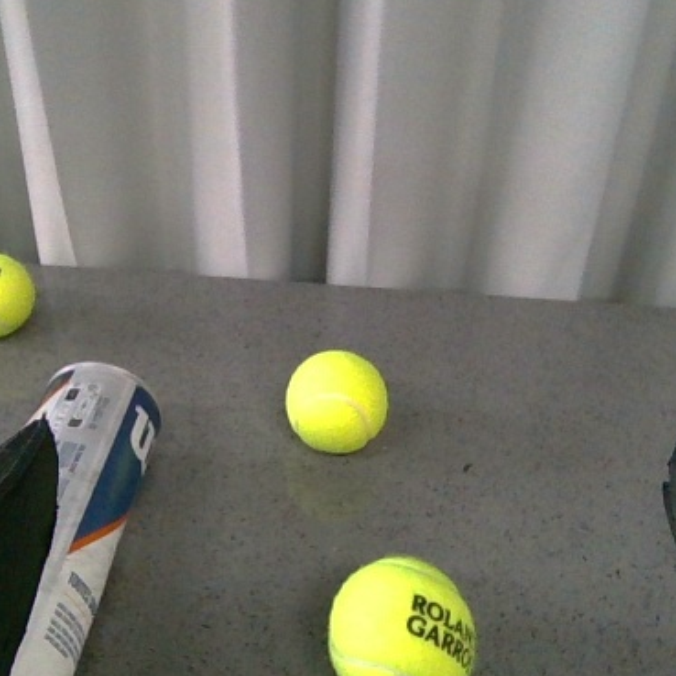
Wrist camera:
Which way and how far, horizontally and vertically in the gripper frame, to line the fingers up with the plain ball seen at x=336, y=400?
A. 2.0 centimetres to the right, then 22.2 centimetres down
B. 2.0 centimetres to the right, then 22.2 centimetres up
A
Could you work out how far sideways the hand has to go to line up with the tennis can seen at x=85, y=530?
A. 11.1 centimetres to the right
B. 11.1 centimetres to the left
B
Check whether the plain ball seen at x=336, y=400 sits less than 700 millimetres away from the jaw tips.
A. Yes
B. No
A
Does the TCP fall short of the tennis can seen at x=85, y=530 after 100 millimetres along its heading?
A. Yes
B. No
A
